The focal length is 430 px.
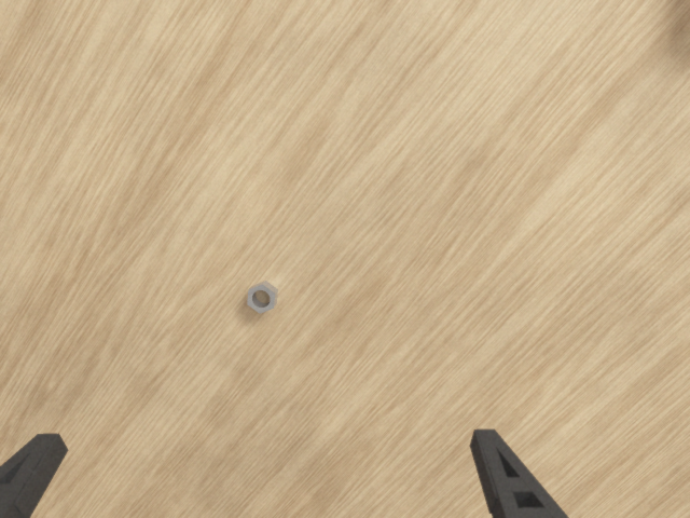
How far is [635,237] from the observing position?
0.191 meters

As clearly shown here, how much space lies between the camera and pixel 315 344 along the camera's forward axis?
0.212 metres

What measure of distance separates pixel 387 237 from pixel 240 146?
0.079 meters

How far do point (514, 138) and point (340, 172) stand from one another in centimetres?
7.7

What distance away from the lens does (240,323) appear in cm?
21.1

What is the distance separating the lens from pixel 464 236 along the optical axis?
0.641 feet

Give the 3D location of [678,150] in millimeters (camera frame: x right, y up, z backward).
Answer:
(143, 46, -182)

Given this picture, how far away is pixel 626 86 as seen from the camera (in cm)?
17.8

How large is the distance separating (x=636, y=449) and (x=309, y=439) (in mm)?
166

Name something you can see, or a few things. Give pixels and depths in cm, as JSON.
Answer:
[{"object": "nut", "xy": [259, 304], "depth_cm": 20.4}]

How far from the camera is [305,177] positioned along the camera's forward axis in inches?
7.62

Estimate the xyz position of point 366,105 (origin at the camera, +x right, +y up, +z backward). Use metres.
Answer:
(0.009, 0.067, -0.185)

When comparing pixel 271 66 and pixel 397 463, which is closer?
pixel 271 66

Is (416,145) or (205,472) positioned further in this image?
(205,472)

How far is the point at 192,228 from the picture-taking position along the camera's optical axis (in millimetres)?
202

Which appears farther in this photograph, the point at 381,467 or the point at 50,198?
the point at 381,467

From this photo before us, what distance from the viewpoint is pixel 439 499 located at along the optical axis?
0.227 m

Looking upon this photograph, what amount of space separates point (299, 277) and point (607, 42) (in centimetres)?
16.5
